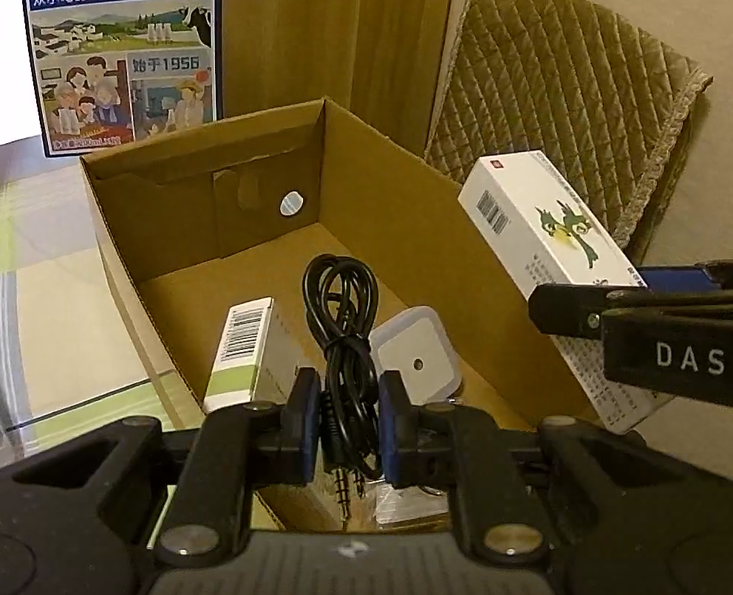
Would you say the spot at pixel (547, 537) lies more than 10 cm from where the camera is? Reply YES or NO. NO
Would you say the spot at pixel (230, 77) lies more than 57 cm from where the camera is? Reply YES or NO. YES
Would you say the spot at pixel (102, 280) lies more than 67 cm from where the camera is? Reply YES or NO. NO
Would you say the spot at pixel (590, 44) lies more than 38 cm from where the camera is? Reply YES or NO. YES
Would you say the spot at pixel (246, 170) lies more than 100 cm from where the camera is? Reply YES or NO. NO
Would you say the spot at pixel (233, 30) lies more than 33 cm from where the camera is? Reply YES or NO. YES
